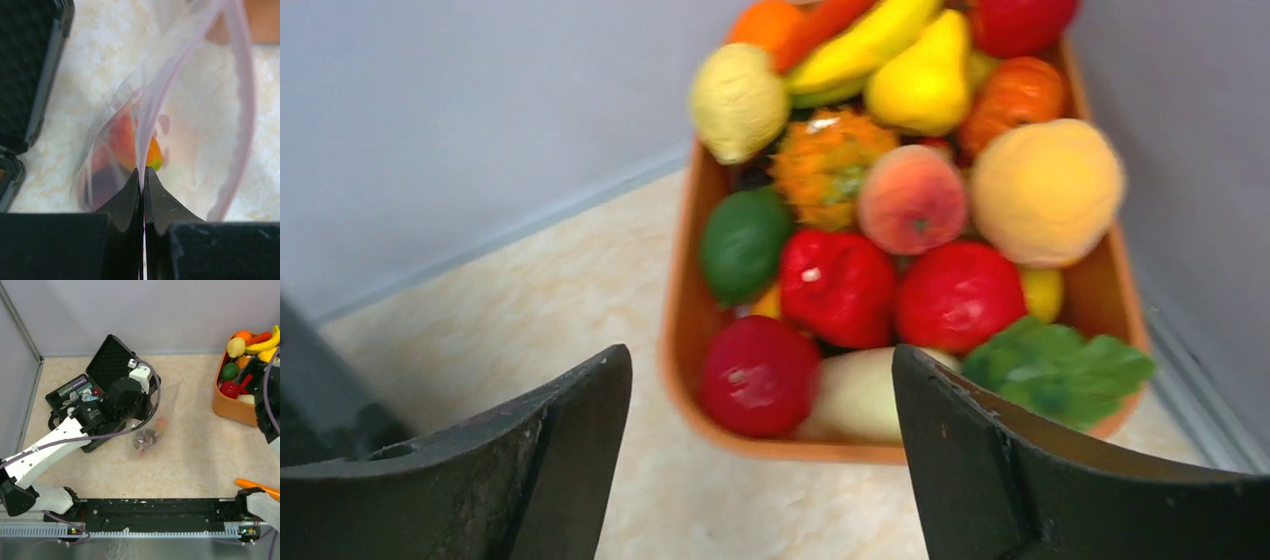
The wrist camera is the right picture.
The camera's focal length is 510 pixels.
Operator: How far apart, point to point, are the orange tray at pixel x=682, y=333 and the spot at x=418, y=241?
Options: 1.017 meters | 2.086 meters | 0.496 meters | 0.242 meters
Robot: 0.496 meters
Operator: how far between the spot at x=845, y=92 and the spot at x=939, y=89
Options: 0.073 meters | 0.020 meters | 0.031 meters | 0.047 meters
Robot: 0.073 meters
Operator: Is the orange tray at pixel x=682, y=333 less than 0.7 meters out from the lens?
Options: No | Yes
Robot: Yes
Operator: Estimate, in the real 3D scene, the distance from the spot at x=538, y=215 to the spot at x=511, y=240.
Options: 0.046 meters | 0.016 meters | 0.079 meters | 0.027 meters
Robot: 0.046 meters
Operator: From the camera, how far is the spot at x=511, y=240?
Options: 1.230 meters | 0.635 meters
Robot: 0.635 meters
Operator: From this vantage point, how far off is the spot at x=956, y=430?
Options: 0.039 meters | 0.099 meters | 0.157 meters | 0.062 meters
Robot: 0.099 meters
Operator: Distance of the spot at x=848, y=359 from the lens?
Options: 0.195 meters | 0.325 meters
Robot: 0.325 meters
